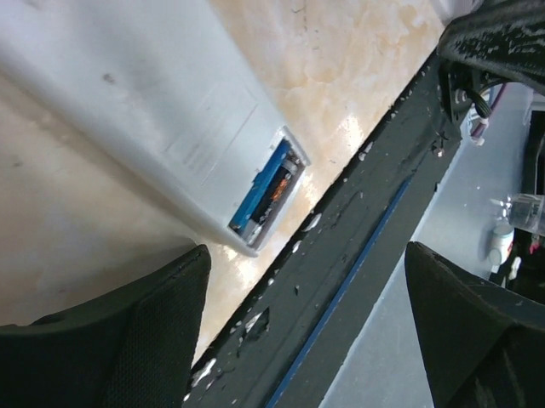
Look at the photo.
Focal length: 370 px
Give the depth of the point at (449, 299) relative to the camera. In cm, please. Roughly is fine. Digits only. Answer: 10
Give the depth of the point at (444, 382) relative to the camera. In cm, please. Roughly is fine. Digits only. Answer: 10
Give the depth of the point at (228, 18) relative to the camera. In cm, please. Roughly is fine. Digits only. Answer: 14
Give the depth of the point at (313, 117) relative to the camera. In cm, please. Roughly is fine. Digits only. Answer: 19
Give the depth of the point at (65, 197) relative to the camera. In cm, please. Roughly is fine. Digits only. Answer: 11
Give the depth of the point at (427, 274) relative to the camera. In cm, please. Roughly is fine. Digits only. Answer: 12
